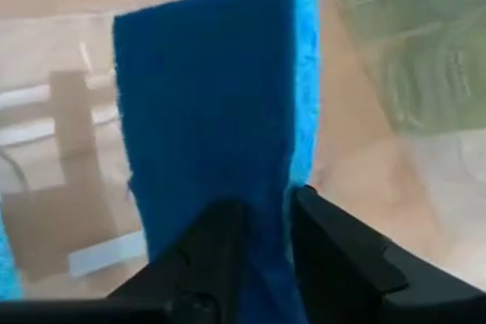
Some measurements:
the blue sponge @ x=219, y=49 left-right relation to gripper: Left
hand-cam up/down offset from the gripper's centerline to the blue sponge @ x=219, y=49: 3.9 cm up
